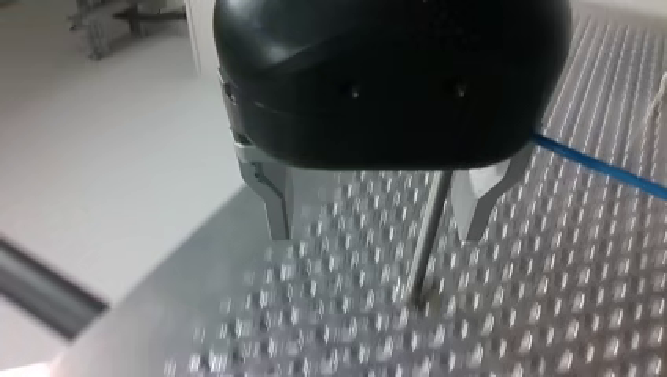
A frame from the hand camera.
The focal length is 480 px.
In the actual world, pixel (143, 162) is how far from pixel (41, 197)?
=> Approx. 27.7 cm.
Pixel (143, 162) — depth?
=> Approx. 142.3 cm.
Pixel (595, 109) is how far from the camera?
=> Approx. 41.6 cm.
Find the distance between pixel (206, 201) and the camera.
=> Approx. 131.9 cm.
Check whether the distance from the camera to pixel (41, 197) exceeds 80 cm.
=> Yes.
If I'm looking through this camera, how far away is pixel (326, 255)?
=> Approx. 28.4 cm.
